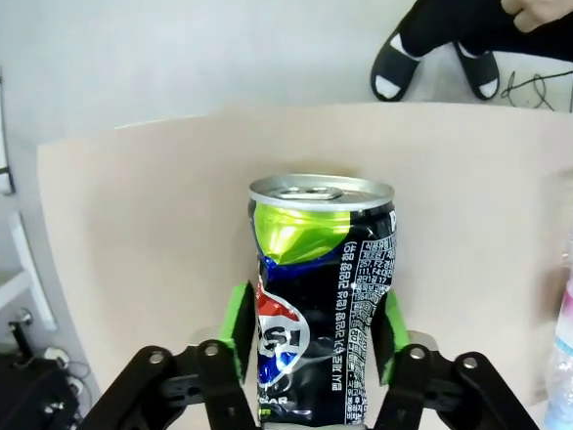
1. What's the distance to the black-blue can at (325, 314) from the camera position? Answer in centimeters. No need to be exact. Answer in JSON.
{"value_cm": 11}
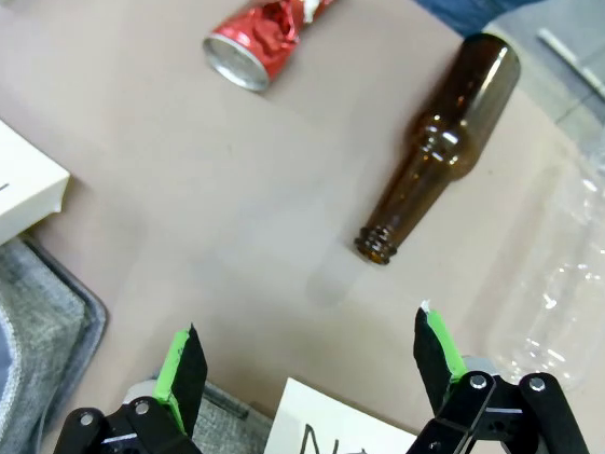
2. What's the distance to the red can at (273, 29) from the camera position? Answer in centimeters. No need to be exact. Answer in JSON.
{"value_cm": 25}
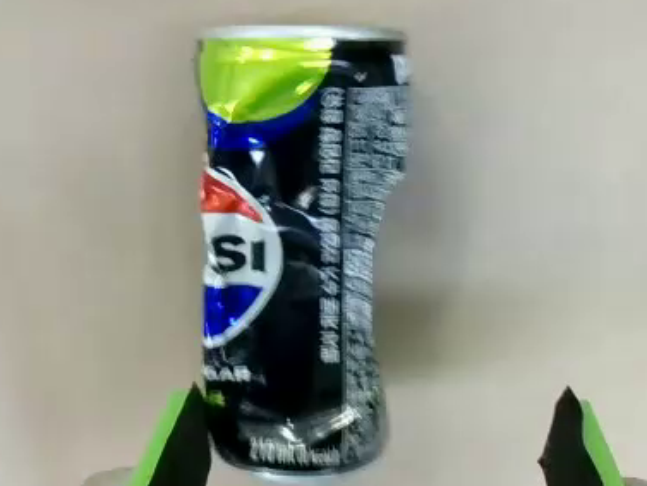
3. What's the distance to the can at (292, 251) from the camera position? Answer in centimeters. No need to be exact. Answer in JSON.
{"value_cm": 14}
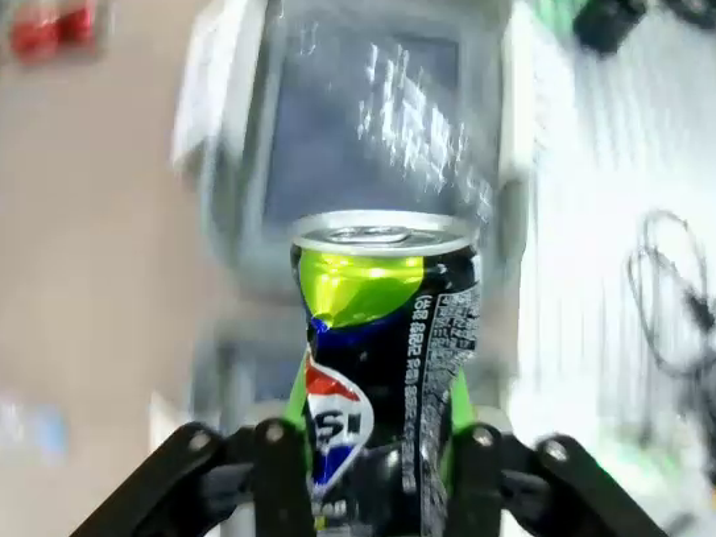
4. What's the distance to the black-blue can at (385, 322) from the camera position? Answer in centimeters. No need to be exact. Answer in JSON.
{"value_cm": 11}
